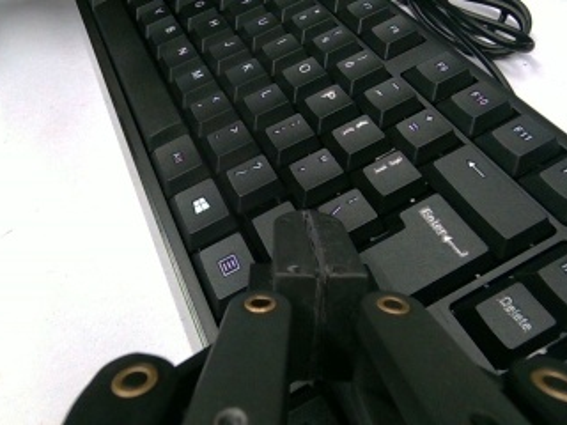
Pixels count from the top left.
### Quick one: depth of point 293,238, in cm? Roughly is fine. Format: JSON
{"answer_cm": 8}

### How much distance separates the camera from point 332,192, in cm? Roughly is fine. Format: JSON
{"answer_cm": 12}

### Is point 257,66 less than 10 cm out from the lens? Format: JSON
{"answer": false}

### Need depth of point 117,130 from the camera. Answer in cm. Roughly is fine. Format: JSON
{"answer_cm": 17}

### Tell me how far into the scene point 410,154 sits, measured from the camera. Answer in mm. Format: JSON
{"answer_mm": 127}

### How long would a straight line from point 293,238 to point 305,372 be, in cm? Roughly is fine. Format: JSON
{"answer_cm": 3}

